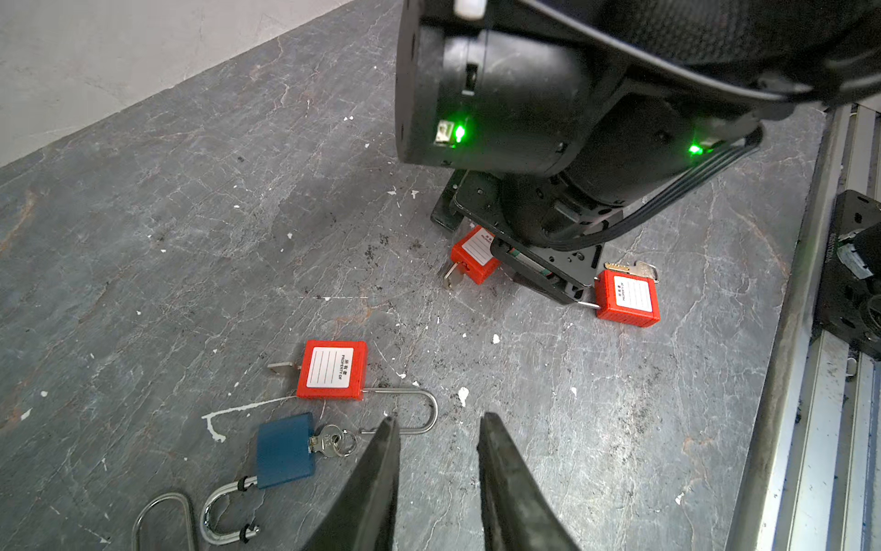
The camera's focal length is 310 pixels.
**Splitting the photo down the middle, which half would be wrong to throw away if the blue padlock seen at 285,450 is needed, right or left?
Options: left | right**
left

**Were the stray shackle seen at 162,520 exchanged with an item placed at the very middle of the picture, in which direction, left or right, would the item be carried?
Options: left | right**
left

